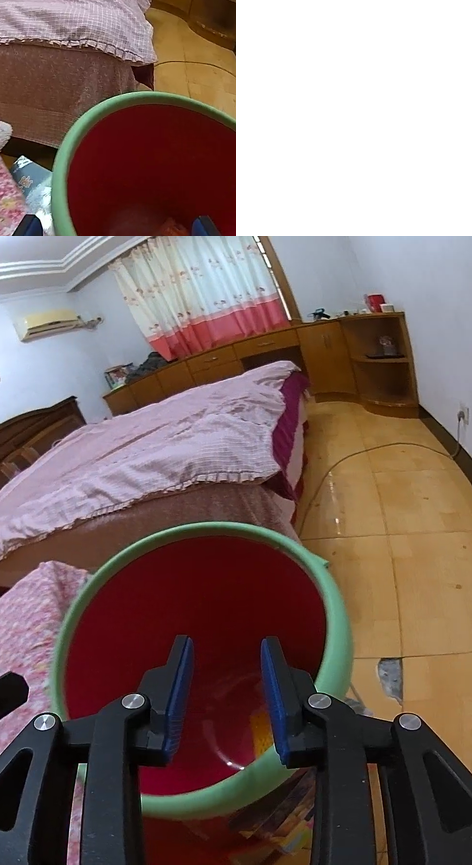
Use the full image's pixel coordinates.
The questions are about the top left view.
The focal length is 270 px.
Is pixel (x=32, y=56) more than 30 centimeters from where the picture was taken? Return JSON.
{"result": true}
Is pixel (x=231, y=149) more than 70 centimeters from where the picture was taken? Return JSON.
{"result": false}
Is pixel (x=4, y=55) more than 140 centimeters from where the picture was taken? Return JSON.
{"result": false}
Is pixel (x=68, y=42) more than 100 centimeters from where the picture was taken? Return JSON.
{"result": false}
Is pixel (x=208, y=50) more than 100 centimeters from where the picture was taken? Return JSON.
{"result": true}
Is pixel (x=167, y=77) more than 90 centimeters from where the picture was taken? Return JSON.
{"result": true}
